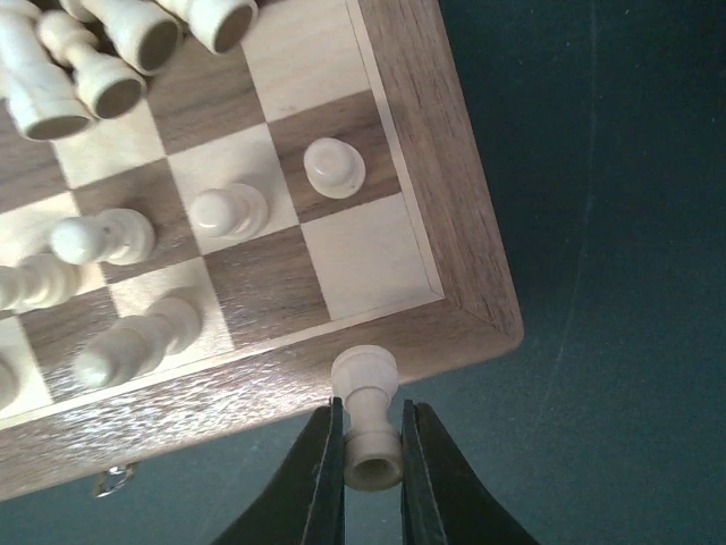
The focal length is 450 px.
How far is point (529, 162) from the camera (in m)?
0.148
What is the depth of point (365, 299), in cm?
13.1
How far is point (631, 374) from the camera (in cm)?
15.7
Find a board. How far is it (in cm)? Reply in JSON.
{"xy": [397, 266], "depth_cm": 12.9}
